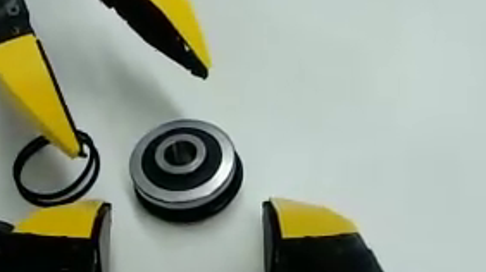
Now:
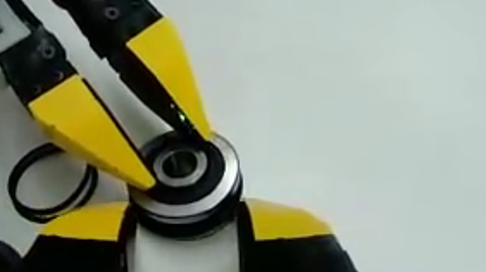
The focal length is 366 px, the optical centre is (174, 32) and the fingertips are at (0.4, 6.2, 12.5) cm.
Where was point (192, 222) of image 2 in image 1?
[189, 207]
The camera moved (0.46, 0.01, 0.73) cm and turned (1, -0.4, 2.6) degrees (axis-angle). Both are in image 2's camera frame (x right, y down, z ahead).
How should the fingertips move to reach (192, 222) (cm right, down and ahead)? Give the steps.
Match in image 1: (189, 207)
Lens distortion: too large to triangulate
Estimated depth ≈ 11.1 cm
Right of the camera ≈ 0.6 cm
Down from the camera ≈ 6.4 cm
Offset = (right, down, depth) - fingertips = (0.6, 6.4, 11.1) - (0.4, 6.2, 12.5) = (0.2, 0.2, -1.4) cm
Between the fingers? yes
